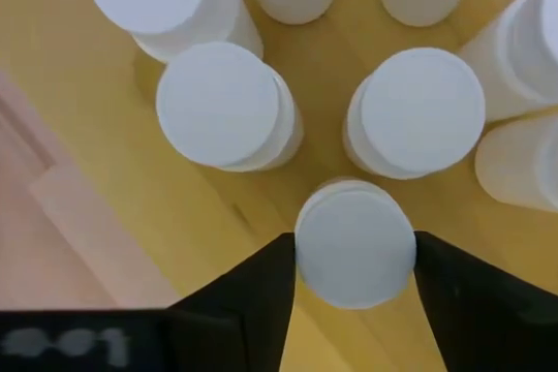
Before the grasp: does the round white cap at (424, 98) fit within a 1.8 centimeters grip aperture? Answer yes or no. No
